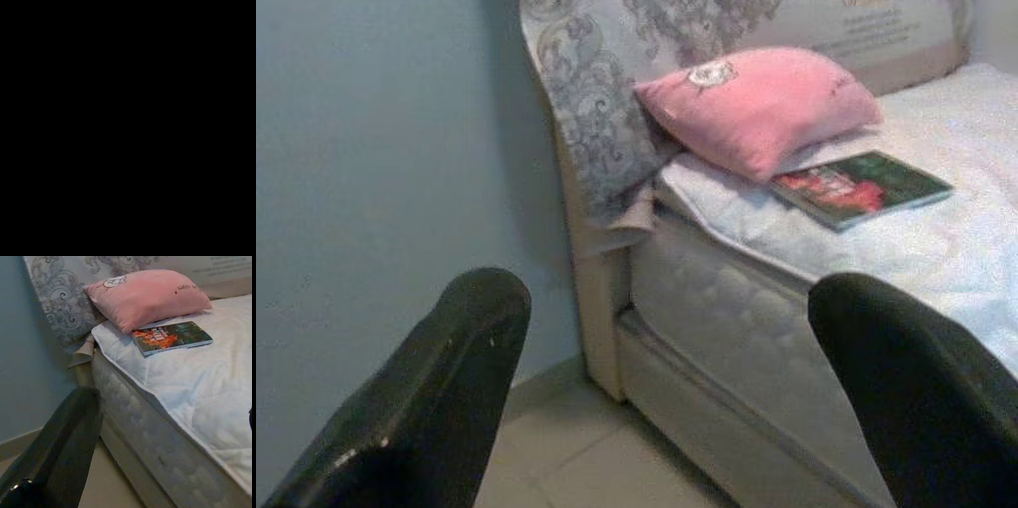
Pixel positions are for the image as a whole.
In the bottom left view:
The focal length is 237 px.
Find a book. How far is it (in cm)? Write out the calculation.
Pixel: (172, 336)
Opposite edges: (136, 344), (204, 331)
Size in pixels = √((204 - 136)² + (344 - 331)²) = 69 px
Actual size ≈ 20.1 cm
Distance from the camera = focal length × actual size / size in pixels = 237 × 20.1 / 69 = 69.0 cm
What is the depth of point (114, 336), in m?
0.748
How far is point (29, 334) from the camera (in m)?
0.928
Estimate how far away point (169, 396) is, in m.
0.483
